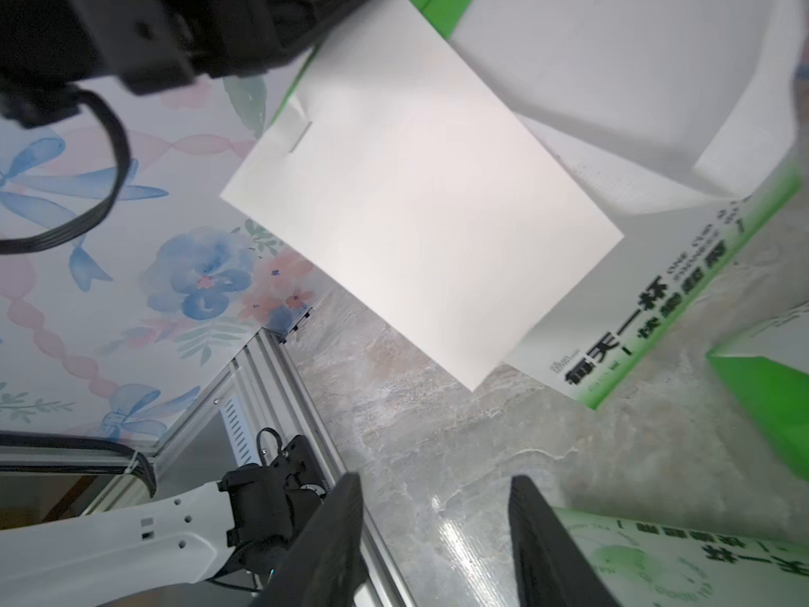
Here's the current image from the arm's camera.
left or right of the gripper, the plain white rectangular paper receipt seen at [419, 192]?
left
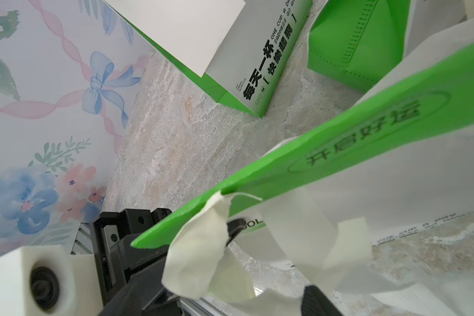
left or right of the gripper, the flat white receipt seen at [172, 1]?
left
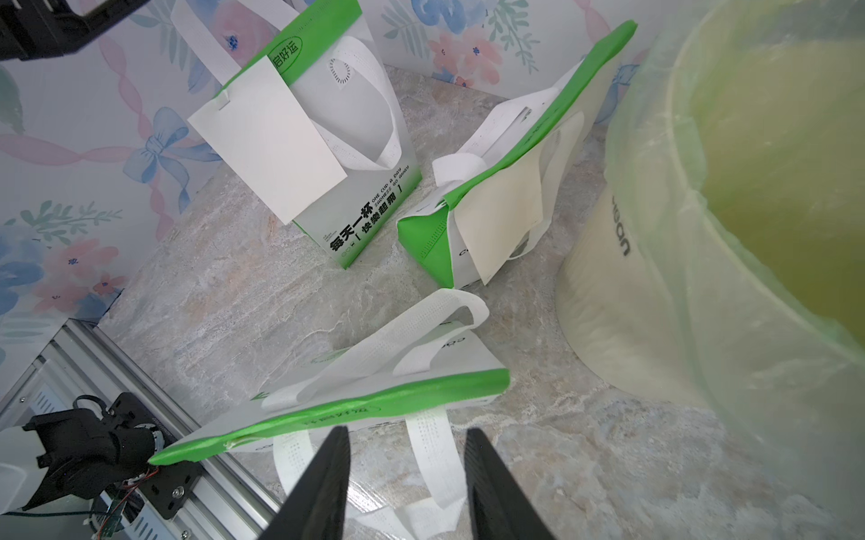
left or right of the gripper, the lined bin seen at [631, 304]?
right
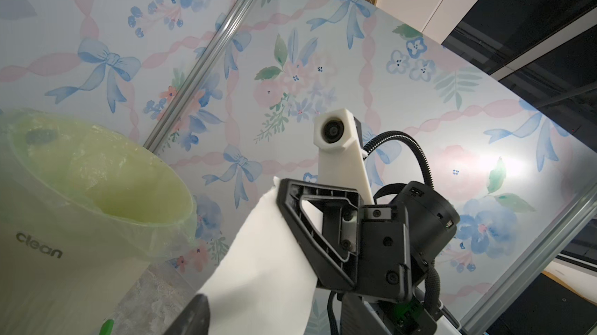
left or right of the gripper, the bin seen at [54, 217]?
left
